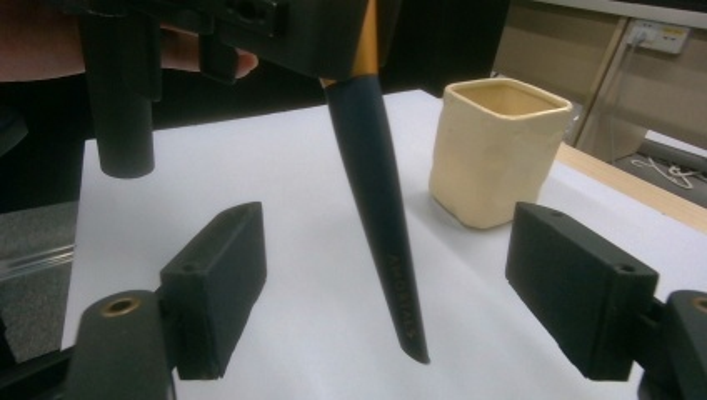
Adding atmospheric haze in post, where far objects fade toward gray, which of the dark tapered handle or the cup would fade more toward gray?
the cup
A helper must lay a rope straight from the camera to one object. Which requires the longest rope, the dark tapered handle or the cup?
the cup
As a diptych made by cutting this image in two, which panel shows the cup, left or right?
right
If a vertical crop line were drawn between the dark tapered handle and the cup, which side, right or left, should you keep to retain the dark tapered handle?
left
